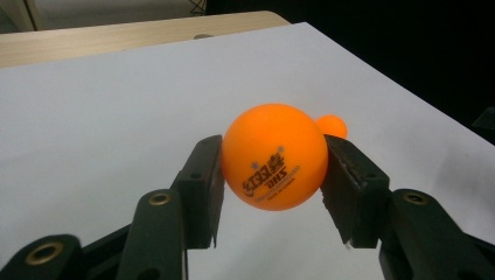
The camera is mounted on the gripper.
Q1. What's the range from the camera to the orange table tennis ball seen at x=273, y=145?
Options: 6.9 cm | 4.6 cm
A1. 6.9 cm

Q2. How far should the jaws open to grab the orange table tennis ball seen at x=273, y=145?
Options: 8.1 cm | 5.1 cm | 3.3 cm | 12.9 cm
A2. 3.3 cm

